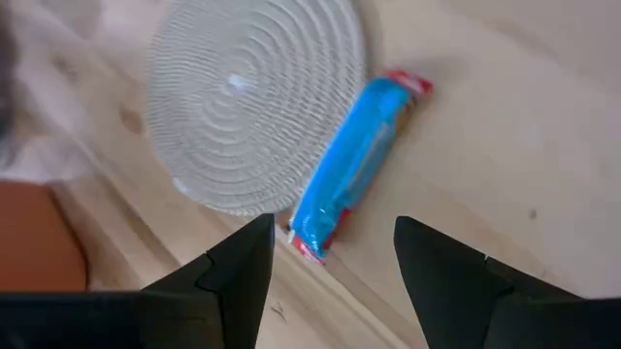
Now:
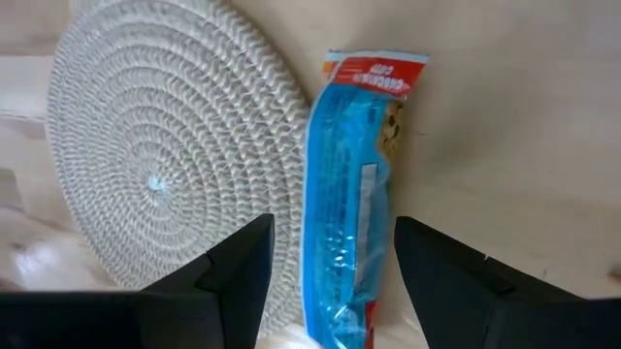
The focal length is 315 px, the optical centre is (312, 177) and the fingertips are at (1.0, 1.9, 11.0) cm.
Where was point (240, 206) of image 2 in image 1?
[288, 123]
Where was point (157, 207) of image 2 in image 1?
[225, 96]
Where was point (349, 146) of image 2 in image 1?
[382, 110]
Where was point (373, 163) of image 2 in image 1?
[390, 123]
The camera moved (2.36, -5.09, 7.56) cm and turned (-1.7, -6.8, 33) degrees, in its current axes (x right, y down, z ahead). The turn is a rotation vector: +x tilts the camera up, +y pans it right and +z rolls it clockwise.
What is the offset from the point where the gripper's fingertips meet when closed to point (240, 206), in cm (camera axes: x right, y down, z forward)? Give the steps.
Same point in image 1: (288, 123)
Lens distortion: small
Without the rotation = (288, 123) rotated by (1.7, 6.8, -33) degrees = (295, 126)
Shift in y = 126 - 206 = -80 px
Pixels from centre = 126 - 177 = -51 px
Depth = (focal length * move down - pixels from centre * move ahead) / shift = (315 * (-5.09) - (-51) * 7.56) / (-80) = (-1603.35 - (-385.56)) / (-80) = -1217.79 / (-80) = 15.2 cm
Right of the camera = (x - centre x) * depth / focal length = (240 - 312) * 15.2 / 315 = -3.5 cm
Down from the camera = (y - centre y) * depth / focal length = (206 - 177) * 15.2 / 315 = 1.4 cm
Offset = (right, down, depth) - fingertips = (-3.5, 1.4, 15.2) - (1.0, 1.9, 11.0) = (-4.5, -0.5, 4.2) cm
If I closed now, would that point be between the fingertips? no
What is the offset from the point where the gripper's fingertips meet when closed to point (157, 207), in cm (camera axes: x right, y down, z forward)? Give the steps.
Same point in image 1: (225, 96)
Lens distortion: small
Without the rotation = (225, 96) rotated by (1.7, 6.8, -33) degrees = (230, 138)
Shift in x = 230 - 157 = 73 px
Pixels from centre = 230 - 312 = -82 px
Depth = (focal length * move right - pixels from centre * move ahead) / shift = (315 * 2.36 - (-82) * 7.56) / 73 = (743.4 - (-619.92)) / 73 = 1363.32 / 73 = 18.7 cm
Right of the camera = (x - centre x) * depth / focal length = (157 - 312) * 18.7 / 315 = -9.2 cm
Down from the camera = (y - centre y) * depth / focal length = (207 - 177) * 18.7 / 315 = 1.8 cm
Offset = (right, down, depth) - fingertips = (-9.2, 1.8, 18.7) - (1.0, 1.9, 11.0) = (-10.2, -0.1, 7.7) cm
If I closed now, would that point be between the fingertips? no
